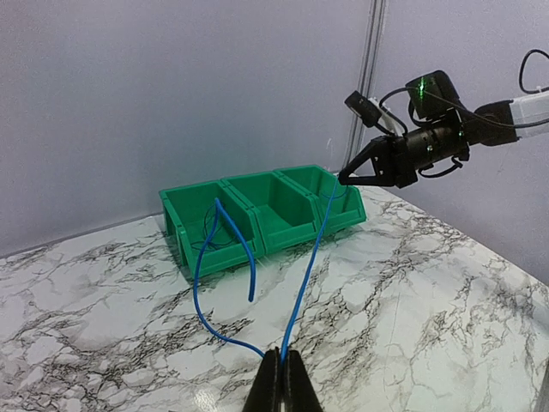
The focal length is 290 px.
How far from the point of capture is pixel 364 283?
447 millimetres

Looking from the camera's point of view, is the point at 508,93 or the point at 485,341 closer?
the point at 485,341

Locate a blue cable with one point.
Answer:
[304, 284]

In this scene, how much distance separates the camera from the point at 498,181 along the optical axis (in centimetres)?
56.0

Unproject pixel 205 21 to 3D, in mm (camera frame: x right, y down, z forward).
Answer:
(-143, -364, 462)

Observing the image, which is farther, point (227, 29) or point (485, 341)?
point (227, 29)

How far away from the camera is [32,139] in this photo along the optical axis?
363 millimetres

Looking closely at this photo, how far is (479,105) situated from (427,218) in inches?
12.45

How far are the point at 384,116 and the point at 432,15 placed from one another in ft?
1.649

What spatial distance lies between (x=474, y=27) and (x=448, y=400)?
76.3 centimetres

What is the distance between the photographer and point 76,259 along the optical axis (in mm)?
410

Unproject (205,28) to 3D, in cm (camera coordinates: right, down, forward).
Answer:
(-14.4, -35.2, 47.0)

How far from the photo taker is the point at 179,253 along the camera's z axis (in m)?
0.458

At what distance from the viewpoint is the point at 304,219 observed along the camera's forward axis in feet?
1.742

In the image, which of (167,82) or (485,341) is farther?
(167,82)

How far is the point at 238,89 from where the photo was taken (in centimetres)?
58.1

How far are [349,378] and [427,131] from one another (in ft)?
1.128

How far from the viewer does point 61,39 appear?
323 millimetres
